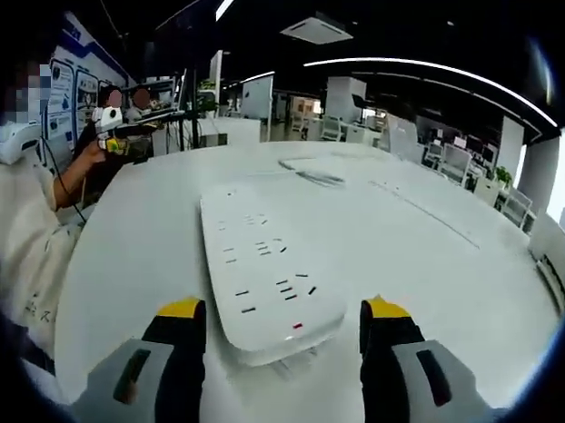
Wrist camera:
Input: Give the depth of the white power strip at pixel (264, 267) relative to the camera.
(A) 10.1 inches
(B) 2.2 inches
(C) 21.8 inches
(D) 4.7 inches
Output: D
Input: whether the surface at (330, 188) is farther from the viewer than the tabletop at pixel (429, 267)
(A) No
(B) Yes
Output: B
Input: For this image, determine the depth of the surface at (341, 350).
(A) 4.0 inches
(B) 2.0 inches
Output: A
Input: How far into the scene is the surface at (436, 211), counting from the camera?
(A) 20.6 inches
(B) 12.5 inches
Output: B
